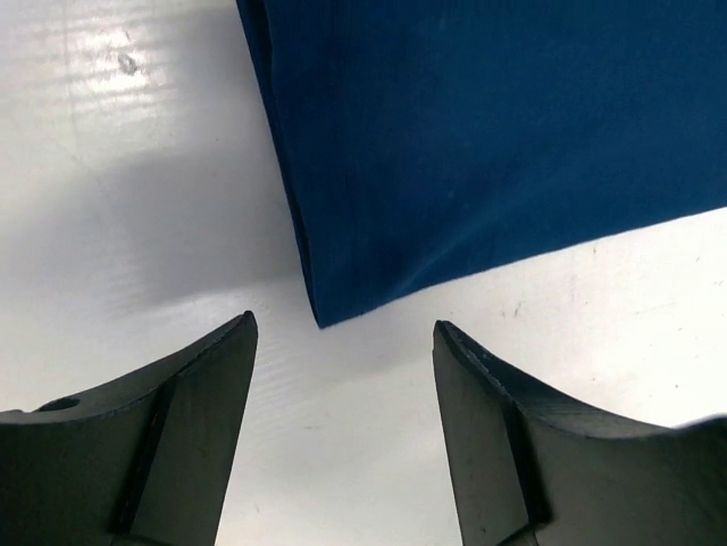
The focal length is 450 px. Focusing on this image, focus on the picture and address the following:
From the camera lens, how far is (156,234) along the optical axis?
160 millimetres

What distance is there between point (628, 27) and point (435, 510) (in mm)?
274

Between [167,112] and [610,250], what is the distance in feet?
0.70

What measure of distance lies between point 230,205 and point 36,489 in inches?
4.76

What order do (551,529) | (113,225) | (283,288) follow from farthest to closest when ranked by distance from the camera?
(283,288) → (113,225) → (551,529)

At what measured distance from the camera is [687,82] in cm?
20.0

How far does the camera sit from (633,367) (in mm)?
277

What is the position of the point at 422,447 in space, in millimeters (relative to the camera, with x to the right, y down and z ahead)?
(34, 96, 249)

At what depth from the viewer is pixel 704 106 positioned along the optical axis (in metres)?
0.21

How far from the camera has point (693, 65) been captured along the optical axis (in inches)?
7.75

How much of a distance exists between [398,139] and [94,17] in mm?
104

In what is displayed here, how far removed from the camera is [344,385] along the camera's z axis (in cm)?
21.4

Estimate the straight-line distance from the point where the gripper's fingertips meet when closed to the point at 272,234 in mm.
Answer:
50

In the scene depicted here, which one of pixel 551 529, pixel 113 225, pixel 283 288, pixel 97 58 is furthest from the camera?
pixel 283 288

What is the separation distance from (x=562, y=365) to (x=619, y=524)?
0.23 meters

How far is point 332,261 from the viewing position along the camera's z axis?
0.585ft

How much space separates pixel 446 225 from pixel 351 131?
0.190 feet

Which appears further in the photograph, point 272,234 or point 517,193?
point 517,193

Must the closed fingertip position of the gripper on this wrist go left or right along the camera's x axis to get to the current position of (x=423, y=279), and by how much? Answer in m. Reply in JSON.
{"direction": "right", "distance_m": 0.033}

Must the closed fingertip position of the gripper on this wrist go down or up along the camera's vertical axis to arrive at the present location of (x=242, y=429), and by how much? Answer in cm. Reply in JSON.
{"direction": "down", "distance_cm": 5.4}

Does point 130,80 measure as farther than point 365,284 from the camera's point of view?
No

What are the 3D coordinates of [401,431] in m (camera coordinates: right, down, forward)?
(0.021, 0.084, 0.239)

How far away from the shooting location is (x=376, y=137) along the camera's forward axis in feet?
0.55

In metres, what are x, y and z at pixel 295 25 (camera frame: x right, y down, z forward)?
(-0.021, -0.081, 0.142)

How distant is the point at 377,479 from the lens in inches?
9.80

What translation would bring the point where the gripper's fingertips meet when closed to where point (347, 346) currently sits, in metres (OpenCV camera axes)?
(-0.001, 0.015, 0.056)

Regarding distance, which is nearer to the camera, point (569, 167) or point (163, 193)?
point (163, 193)
